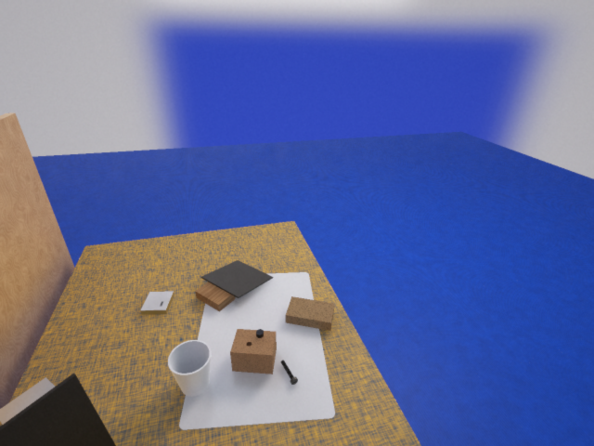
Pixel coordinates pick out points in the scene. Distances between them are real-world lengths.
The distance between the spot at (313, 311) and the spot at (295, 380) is 178 millimetres.
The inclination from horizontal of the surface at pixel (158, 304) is 2°.
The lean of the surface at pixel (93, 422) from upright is 12°.
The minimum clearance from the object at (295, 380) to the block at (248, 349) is 14 millimetres.
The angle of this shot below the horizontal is 29°.
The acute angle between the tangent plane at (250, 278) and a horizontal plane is 11°.
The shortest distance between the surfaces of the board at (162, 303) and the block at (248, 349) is 215 millimetres.
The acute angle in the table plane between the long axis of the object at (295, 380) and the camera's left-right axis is 61°.
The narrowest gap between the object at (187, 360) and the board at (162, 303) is 191 millimetres.
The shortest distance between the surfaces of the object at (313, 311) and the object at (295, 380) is 109 millimetres.
